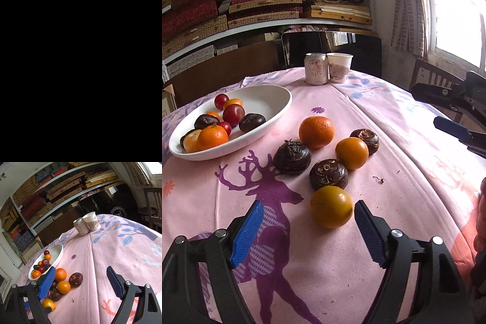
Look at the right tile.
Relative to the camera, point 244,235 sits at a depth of 7.1 centimeters.
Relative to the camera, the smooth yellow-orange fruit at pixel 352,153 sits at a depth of 16.2 centimeters.
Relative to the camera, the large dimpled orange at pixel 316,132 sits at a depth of 18.0 centimeters.
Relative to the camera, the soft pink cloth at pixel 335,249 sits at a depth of 11.7 centimeters.
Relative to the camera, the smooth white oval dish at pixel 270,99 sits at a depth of 29.6 centimeters.
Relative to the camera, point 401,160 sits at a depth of 19.1 centimeters.
